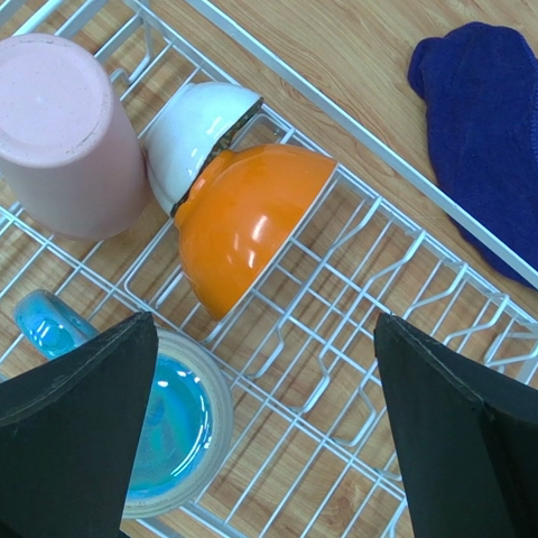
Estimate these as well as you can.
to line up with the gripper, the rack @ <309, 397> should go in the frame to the left.
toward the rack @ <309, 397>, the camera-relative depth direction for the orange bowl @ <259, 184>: farther
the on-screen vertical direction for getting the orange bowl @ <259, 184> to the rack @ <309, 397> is down
